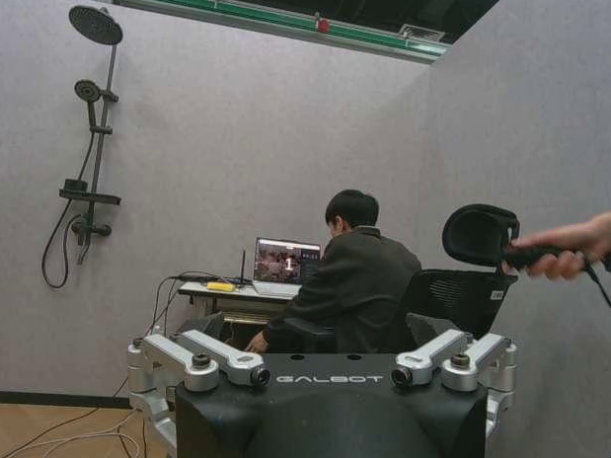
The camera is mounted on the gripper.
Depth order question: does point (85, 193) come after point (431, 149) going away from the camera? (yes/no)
No
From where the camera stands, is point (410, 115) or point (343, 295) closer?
Point (343, 295)
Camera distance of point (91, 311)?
203 cm
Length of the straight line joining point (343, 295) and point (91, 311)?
150 cm
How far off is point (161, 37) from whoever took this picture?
213 cm
